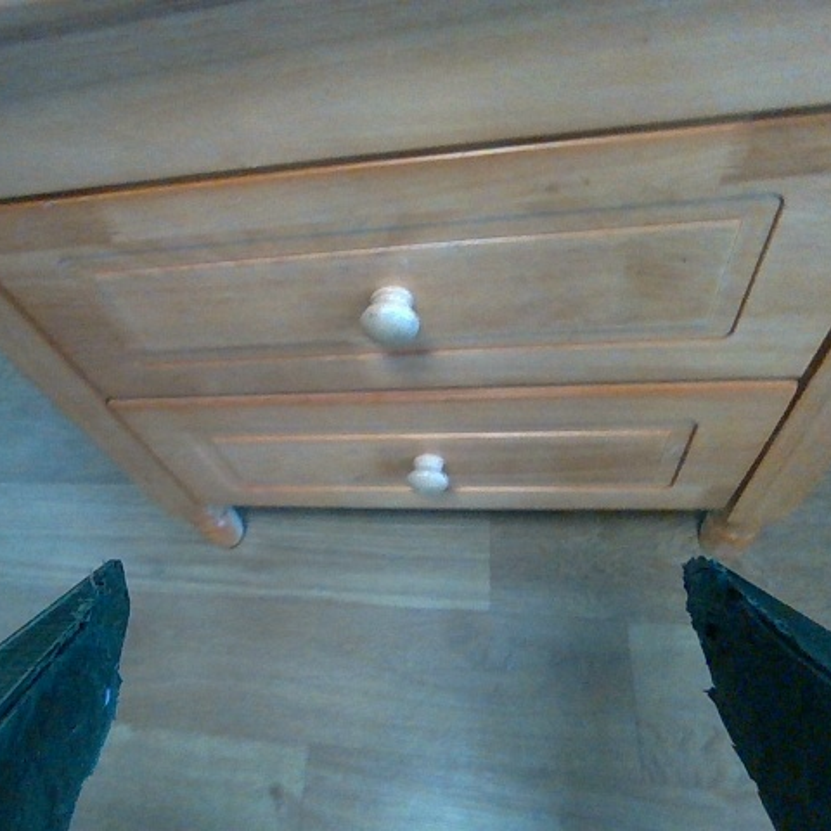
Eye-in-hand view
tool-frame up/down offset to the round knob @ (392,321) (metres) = 0.04 down
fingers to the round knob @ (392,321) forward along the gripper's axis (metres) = 0.19
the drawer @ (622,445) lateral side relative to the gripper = right
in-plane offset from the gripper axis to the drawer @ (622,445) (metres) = 0.15 right, then 0.13 down
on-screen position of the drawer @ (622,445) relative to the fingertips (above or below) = above
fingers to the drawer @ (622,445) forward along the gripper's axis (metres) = 0.25
